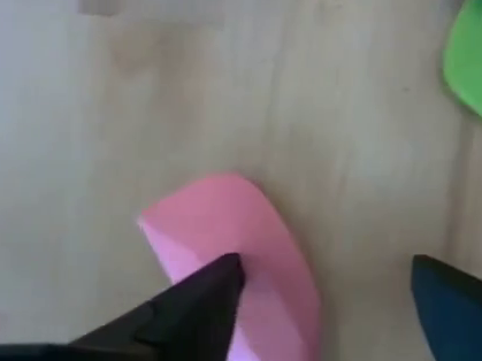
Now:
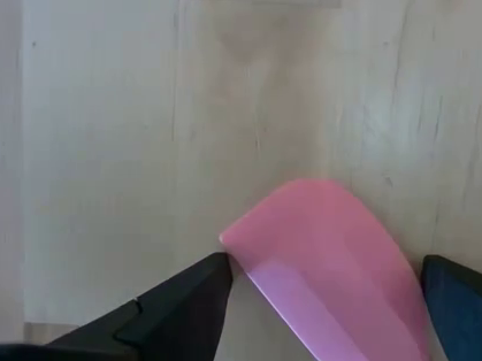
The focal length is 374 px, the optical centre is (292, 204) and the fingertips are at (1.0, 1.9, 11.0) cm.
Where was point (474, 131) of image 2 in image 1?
[348, 136]
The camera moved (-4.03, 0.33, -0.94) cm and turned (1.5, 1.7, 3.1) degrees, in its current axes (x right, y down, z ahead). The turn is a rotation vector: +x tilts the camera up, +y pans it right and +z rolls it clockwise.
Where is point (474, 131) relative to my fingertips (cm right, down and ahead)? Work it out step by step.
Same point in image 1: (348, 136)
Lens distortion: small
Without the rotation = (348, 136) rotated by (-1.5, -1.7, -3.1) degrees = (333, 144)
Shift in x = 333 − 474 = -141 px
Pixels from centre = 333 − 292 = 41 px
Depth = (focal length × move right − pixels from centre × move ahead) ÷ shift = (374 × (-4.03) − 41 × (-0.94)) ÷ (-141) = (-1507.22 − (-38.54)) ÷ (-141) = -1468.68 ÷ (-141) = 10.4 cm
Right of the camera = (x − centre x) × depth ÷ focal length = (474 − 292) × 10.4 ÷ 374 = 5.1 cm
Down from the camera = (y − centre y) × depth ÷ focal length = (131 − 204) × 10.4 ÷ 374 = -2.0 cm
Offset = (right, down, depth) − fingertips = (5.1, -2.0, 10.4) − (1.0, 1.9, 11.0) = (4.1, -3.9, -0.6) cm
If I closed now, would that point be between the fingertips? no
